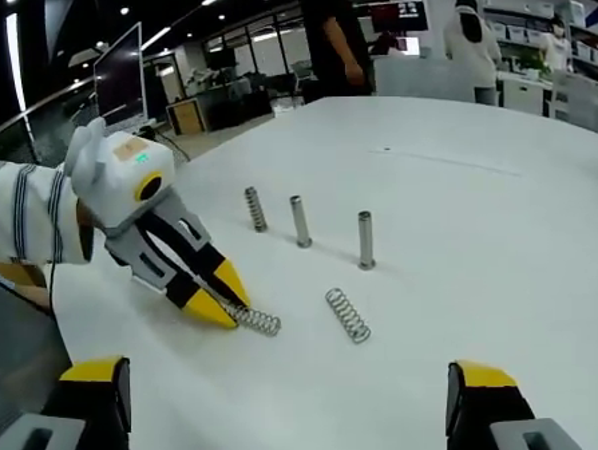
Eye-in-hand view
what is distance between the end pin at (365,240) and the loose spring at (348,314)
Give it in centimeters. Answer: I'd say 6.9cm.
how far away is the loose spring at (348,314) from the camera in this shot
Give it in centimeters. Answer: The loose spring at (348,314) sits about 21.8cm away.
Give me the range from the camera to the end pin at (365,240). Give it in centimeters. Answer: 25.1cm from the camera.
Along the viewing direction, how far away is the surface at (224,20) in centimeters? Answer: Approximately 466.3cm.
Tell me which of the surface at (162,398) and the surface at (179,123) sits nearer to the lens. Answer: The surface at (162,398) is closer.
